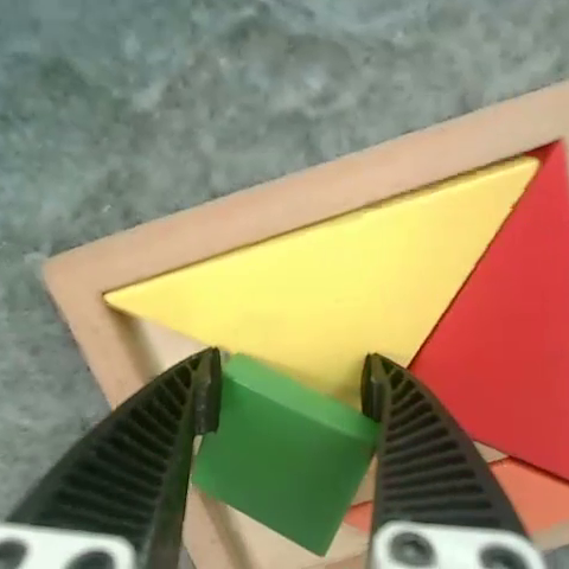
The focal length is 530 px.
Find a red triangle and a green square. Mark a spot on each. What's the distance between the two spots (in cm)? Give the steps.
Red triangle: at (517, 344), depth ~ 12.5 cm
Green square: at (287, 456), depth ~ 11.5 cm
Difference across the image ~ 5.8 cm
Depth difference = 12.5 - 11.5 = 1.0 cm
Total distance = sqrt(difference across the image**2 + depth difference**2) = sqrt(5.8**2 + 1.0**2) = 5.9 cm
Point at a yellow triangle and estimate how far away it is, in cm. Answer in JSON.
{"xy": [339, 279], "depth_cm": 11.8}
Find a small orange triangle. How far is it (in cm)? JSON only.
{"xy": [529, 493], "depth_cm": 14.0}
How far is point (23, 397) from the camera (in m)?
0.130
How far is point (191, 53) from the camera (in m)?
0.107
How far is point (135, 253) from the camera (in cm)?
11.5
